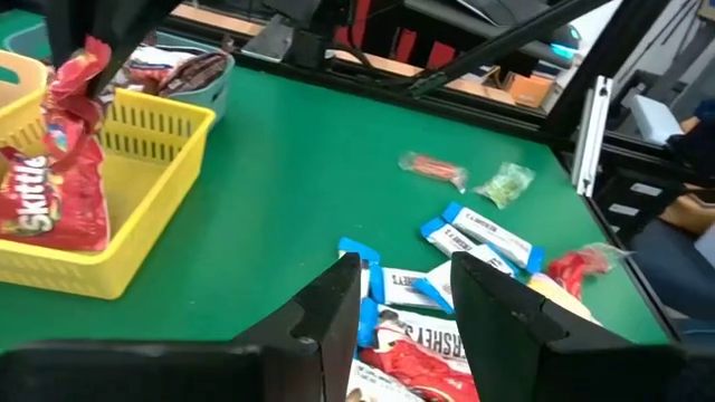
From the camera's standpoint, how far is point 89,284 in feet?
0.626

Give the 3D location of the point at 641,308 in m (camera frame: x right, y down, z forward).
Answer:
(0.247, 0.091, 0.314)

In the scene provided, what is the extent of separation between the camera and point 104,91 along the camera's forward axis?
18.3 cm

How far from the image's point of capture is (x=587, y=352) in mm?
47

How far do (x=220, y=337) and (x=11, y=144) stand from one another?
0.594ft

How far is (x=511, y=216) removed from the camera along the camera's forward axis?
0.368m

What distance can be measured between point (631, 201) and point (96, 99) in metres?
0.673

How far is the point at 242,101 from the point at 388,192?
19.9cm

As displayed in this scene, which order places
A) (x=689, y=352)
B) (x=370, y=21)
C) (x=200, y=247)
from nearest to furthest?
(x=689, y=352) < (x=200, y=247) < (x=370, y=21)

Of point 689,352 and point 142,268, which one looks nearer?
point 689,352

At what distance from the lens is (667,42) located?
257.4 centimetres

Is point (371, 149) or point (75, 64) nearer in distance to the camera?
point (75, 64)

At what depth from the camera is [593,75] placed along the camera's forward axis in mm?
450

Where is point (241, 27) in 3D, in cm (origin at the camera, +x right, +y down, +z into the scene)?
(-17.9, -26.8, 54.3)

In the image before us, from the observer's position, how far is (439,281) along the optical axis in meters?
0.255

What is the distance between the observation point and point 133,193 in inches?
10.61

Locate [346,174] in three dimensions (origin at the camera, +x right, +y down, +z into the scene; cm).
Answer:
(-1.3, -2.9, 35.3)

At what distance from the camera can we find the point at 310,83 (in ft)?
1.553

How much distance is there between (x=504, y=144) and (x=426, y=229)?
0.243m

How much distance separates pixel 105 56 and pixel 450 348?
24.6 centimetres

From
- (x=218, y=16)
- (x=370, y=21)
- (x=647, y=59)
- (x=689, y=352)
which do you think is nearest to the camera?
(x=689, y=352)

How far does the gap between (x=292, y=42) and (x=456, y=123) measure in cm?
24.1

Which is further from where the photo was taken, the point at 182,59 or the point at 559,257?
the point at 559,257
